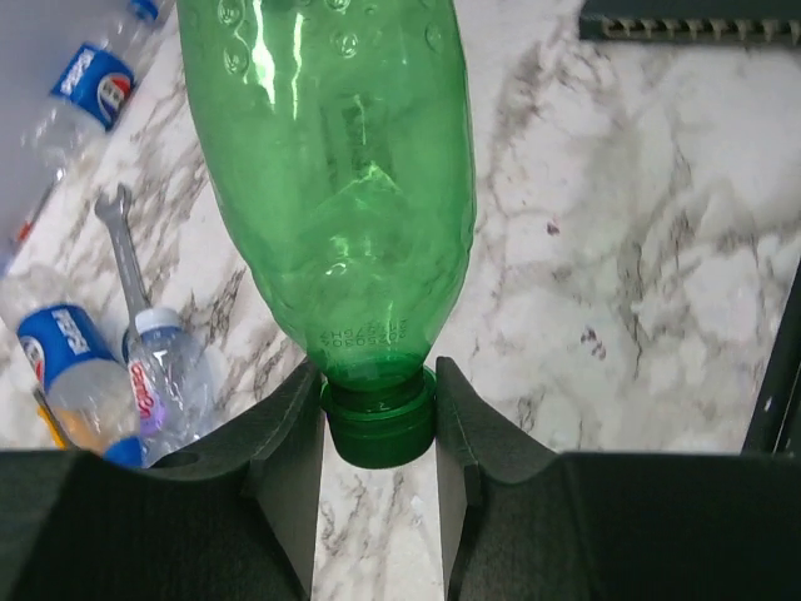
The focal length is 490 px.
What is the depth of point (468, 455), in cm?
7.8
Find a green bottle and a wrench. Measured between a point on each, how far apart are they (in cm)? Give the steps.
Green bottle: pixel (329, 105), depth ≈ 8.7 cm
Wrench: pixel (113, 212), depth ≈ 50.7 cm
Difference in the image plane ≈ 29.7 cm
Depth difference = 50.7 - 8.7 = 42.0 cm
Distance = √(difference in the image plane² + depth difference²) = √(29.7² + 42.0²) = 51.4 cm
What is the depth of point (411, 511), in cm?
31.0
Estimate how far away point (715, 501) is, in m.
0.032
